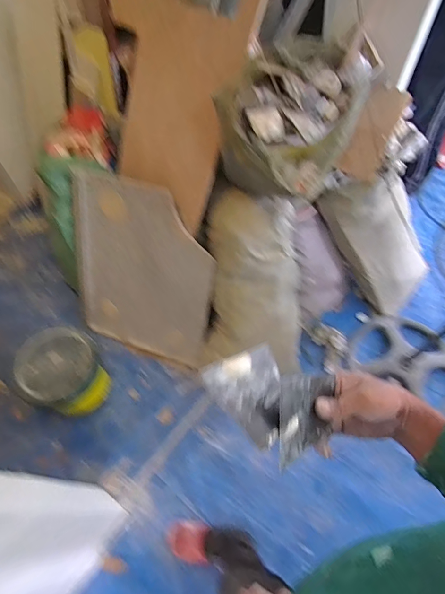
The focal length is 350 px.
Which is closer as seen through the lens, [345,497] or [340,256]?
[345,497]

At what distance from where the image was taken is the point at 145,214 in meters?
1.341

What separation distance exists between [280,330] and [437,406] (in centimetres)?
78.5

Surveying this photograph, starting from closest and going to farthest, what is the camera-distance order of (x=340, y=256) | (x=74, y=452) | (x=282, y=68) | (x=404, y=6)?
(x=282, y=68)
(x=404, y=6)
(x=74, y=452)
(x=340, y=256)

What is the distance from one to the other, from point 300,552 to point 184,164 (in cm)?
145.3

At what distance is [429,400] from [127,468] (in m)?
1.300

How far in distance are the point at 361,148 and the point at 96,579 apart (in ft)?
6.020

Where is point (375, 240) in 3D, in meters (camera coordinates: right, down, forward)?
(0.665, -0.243, 1.544)

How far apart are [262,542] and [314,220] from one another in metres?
1.271

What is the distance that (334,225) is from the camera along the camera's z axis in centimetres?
154.3

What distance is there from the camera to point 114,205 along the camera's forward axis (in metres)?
1.351

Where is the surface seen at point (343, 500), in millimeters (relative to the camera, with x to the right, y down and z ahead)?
(466, 782, 1365)

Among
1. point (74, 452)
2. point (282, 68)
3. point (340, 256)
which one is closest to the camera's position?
point (282, 68)

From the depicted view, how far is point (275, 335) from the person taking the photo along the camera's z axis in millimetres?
1406

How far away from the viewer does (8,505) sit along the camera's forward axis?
1138mm

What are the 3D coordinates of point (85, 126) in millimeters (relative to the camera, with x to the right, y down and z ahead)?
(-577, -718, 1497)

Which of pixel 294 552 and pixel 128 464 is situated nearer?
pixel 294 552

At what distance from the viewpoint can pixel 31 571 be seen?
1.170m

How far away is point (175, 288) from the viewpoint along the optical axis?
4.855 feet

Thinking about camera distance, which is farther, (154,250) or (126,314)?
(126,314)

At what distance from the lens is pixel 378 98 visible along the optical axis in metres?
1.367

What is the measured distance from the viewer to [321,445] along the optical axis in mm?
424

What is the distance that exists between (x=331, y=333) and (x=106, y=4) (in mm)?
1530
